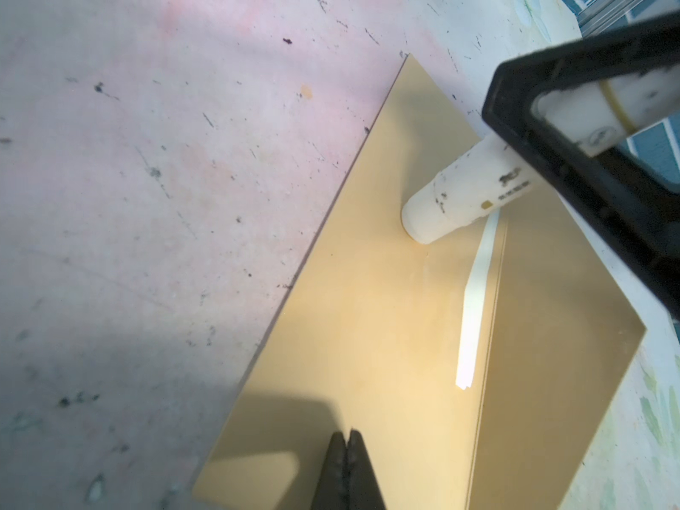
Ranking the objects by how close they appear to the image's bottom edge, closest first, does the white stick at <454, 202> rank above the letter at <474, 310>?
(A) no (B) yes
A
Calling sorted(objects, key=lambda o: o.y) on pixel coordinates with y pointing down, which is first, the letter at <474, 310> or the white stick at <454, 202>?
(A) the white stick (B) the letter
A
Were the white stick at <454, 202> dragged directly away from the gripper, would it drift right or left in this view?
(A) right (B) left
A
